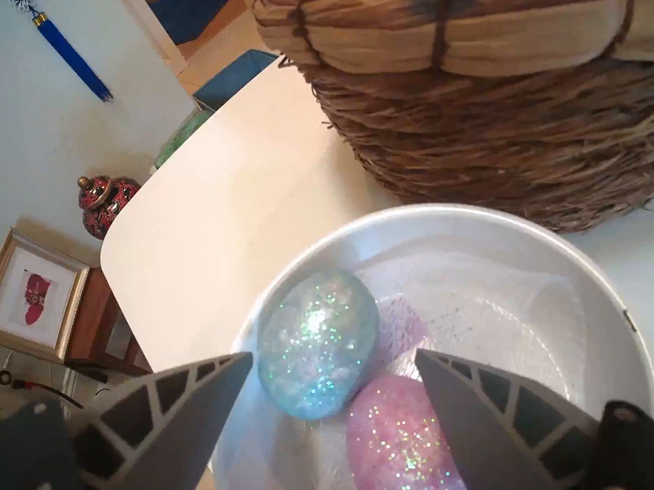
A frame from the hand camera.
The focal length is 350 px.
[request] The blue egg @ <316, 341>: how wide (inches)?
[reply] About 1.9 inches
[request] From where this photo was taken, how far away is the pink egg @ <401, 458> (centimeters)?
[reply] About 9.2 centimeters
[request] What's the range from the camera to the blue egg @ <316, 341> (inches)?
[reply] About 4.4 inches
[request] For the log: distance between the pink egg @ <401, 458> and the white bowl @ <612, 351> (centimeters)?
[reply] About 7.1 centimeters
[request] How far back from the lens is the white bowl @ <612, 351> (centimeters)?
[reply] About 9.7 centimeters
